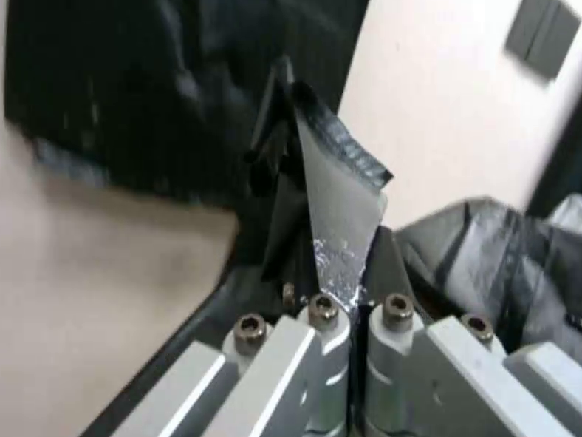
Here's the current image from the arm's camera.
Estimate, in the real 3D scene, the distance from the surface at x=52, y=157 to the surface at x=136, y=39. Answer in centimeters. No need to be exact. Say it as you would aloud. twelve centimetres
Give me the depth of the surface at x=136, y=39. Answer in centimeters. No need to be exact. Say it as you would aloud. thirty-one centimetres
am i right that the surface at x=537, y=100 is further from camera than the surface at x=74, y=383 yes
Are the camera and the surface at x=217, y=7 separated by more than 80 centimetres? no
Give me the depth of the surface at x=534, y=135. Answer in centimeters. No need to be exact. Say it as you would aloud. sixty-nine centimetres
